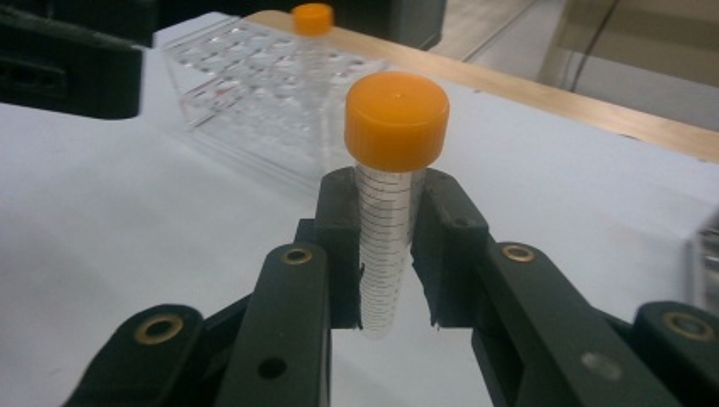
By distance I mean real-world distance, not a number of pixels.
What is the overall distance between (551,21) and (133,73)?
306.0 centimetres

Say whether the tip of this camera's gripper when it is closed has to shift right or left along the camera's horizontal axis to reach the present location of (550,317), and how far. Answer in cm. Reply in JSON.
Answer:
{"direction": "right", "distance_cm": 2.0}

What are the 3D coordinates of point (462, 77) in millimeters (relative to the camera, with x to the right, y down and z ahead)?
(126, -154, 450)

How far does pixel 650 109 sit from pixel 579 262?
1.980 metres

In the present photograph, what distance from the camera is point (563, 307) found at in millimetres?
58

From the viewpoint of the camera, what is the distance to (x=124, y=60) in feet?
0.358

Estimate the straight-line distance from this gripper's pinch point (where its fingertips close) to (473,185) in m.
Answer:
0.189

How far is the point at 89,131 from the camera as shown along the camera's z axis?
0.321m

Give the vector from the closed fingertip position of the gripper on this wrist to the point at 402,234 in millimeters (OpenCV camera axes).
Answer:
(2, 1, -21)

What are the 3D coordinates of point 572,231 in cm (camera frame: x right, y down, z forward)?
(14.6, 1.9, 25.2)

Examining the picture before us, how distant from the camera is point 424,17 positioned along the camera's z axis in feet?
5.669

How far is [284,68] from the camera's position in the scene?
0.805ft

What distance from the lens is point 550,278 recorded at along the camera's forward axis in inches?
2.57

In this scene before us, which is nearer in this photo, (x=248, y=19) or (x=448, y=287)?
(x=448, y=287)

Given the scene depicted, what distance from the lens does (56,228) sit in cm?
24.3

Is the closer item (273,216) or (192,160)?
(273,216)

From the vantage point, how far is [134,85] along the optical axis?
4.55 inches

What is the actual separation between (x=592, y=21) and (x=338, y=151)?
136.3cm

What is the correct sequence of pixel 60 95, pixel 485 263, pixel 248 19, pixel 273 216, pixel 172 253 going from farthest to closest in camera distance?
pixel 248 19, pixel 273 216, pixel 172 253, pixel 60 95, pixel 485 263

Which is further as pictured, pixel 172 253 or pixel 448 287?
pixel 172 253

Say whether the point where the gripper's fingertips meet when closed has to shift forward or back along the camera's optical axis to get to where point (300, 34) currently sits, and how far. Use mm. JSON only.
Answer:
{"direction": "forward", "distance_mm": 90}

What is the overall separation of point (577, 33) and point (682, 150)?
1.155 m

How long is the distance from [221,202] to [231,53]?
113 mm

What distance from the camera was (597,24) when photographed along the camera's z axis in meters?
1.211

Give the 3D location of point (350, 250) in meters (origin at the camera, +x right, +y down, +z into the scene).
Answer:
(-0.002, 0.010, 0.077)

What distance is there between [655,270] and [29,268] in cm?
38.6

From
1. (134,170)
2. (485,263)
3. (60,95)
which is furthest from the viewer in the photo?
(134,170)
